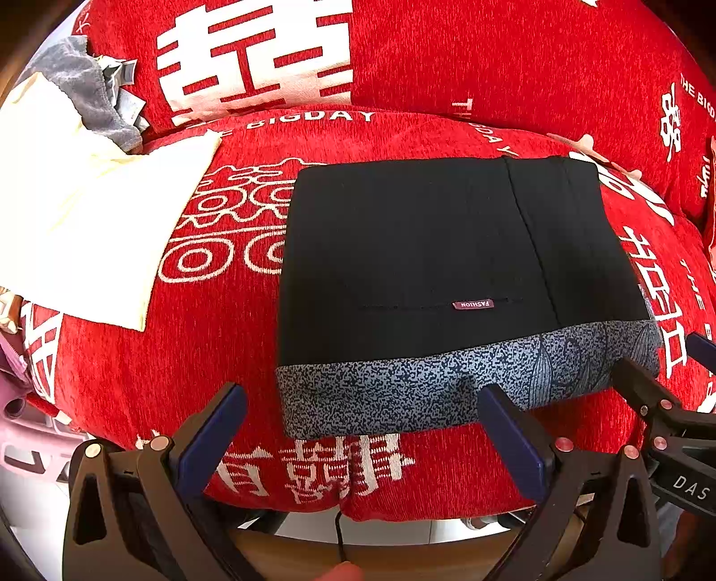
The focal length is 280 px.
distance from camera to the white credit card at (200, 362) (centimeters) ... can't see any white credit card
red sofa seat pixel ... (179, 358)
